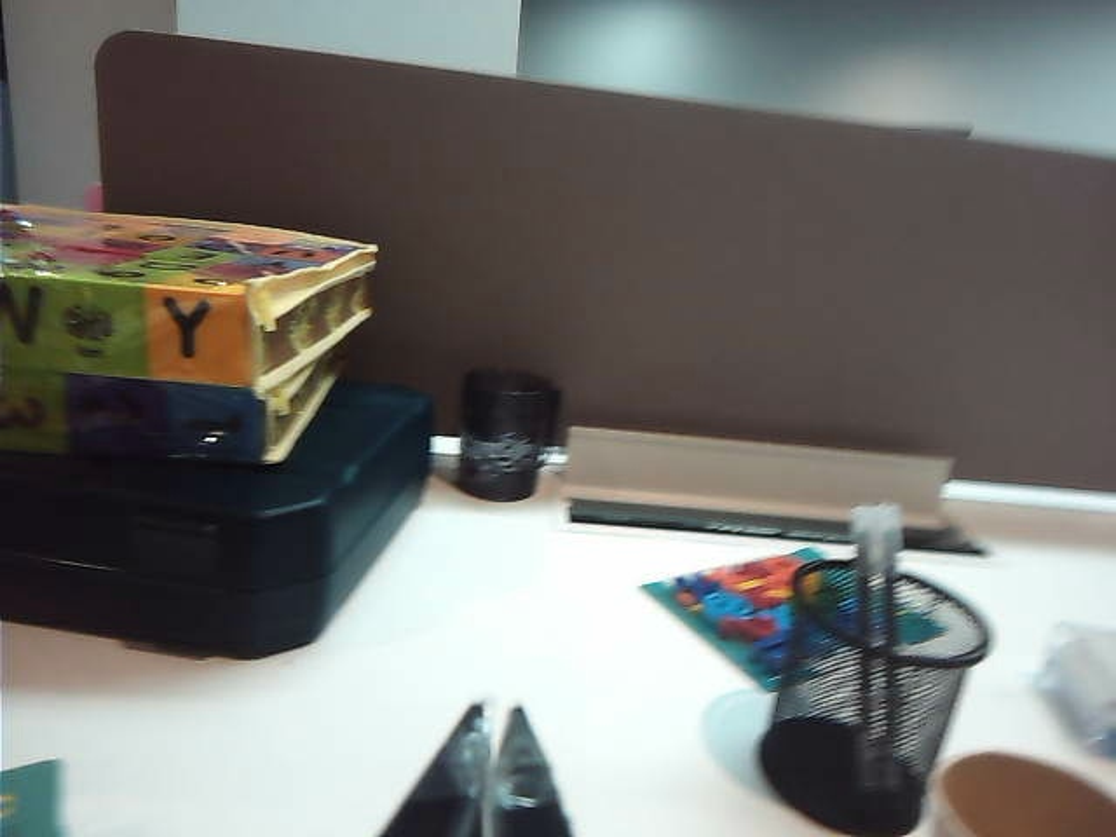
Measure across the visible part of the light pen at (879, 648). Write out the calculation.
True size: about 13.4 cm
Opposite edges: (876, 506), (882, 789)
Apparent size = sqrt((882 - 876)^2 + (789 - 506)^2) = 283 px
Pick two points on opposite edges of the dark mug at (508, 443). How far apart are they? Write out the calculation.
True size: about 11.8 cm
Opposite edges: (505, 502), (513, 369)
Apparent size = sqrt((513 - 505)^2 + (502 - 369)^2) = 133 px
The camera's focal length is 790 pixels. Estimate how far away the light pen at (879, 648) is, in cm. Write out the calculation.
Depth = focal length * true size / apparent size = 790 * 13.4 / 283 = 37.4 cm
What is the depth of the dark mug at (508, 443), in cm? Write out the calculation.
Depth = focal length * true size / apparent size = 790 * 11.8 / 133 = 70.1 cm
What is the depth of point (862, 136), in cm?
69.0
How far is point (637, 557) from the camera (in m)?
0.61
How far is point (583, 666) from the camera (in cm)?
46.5
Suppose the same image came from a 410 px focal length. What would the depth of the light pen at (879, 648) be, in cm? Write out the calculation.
Depth = focal length * true size / apparent size = 410 * 13.4 / 283 = 19.4 cm
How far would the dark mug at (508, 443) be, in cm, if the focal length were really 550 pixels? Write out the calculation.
Depth = focal length * true size / apparent size = 550 * 11.8 / 133 = 48.8 cm
